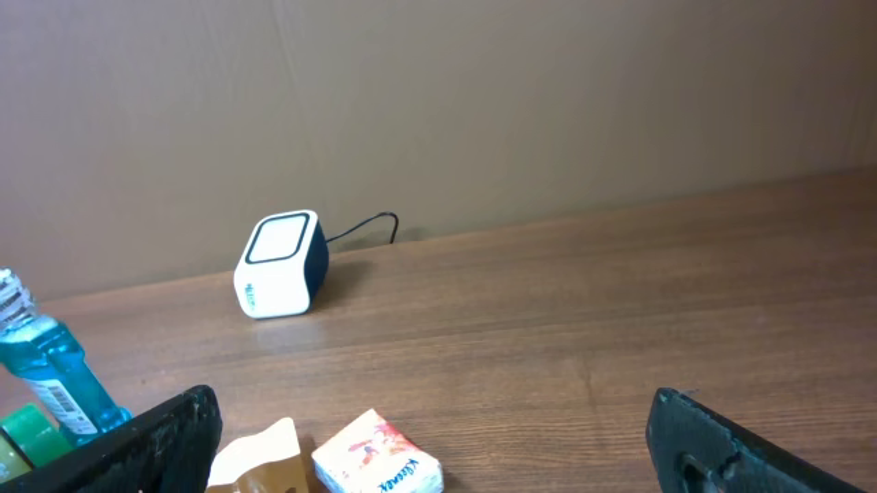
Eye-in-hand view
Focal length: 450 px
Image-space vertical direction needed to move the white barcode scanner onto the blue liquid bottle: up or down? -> down
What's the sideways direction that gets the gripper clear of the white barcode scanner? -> right
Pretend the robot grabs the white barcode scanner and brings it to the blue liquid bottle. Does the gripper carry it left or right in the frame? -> left
